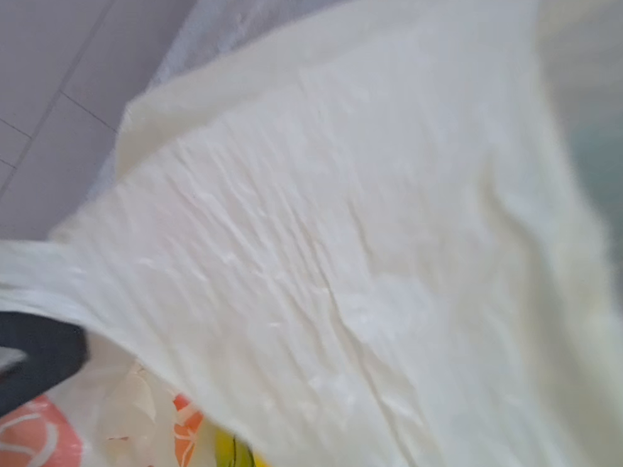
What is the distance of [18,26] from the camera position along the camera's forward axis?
1.682ft

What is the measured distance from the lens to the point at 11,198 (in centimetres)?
54.8

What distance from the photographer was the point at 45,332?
0.133 m

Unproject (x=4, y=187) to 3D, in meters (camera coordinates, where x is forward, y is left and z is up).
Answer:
(0.542, 0.361, 0.046)

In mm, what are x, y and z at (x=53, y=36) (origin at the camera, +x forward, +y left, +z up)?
(537, 288, 202)

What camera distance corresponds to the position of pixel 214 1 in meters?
0.527

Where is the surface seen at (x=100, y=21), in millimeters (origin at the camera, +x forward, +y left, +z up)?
(565, 248, 230)

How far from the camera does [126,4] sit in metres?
0.577

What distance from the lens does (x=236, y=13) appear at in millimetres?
503

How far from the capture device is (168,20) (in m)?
0.614

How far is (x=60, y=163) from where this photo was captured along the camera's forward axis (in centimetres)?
57.6

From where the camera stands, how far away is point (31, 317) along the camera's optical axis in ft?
0.428
